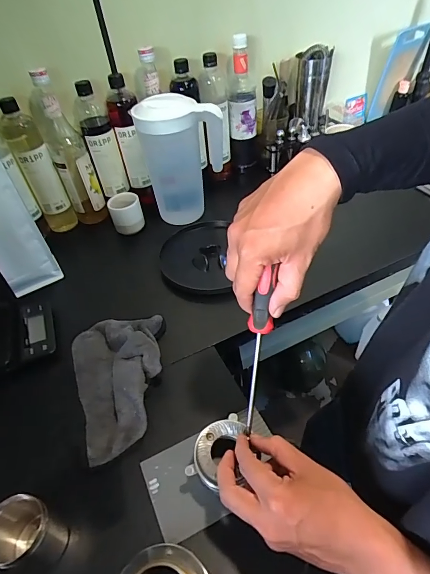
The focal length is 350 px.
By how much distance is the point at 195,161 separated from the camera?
74.9 centimetres

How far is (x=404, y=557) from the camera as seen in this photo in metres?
0.279

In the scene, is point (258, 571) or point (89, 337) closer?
point (258, 571)

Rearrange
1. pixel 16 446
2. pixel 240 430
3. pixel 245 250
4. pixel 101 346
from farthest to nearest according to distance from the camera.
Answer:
pixel 101 346 → pixel 16 446 → pixel 240 430 → pixel 245 250

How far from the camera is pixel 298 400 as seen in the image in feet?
4.774

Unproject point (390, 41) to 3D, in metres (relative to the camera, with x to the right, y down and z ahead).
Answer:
(0.471, -0.660, 0.953)

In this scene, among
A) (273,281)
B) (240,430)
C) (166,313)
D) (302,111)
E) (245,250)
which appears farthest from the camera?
(302,111)

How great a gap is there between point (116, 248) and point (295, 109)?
61.6 cm

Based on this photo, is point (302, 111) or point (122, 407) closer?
point (122, 407)

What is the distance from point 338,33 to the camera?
970mm

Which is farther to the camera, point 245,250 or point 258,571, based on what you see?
point 258,571

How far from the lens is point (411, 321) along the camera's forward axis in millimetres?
312

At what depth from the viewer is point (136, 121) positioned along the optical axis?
626 millimetres

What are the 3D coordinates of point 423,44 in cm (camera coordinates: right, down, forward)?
(59.6, -69.2, 101.5)

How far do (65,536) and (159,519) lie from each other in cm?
10.6

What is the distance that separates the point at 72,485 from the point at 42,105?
629 mm

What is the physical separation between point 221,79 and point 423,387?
2.402 ft

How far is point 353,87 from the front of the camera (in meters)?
1.181

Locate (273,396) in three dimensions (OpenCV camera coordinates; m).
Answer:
(0.242, 0.453, 1.472)

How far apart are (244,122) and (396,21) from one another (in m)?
0.654

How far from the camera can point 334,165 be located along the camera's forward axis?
284 mm

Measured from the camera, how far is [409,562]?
276 millimetres

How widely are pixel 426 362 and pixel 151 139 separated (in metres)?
0.573
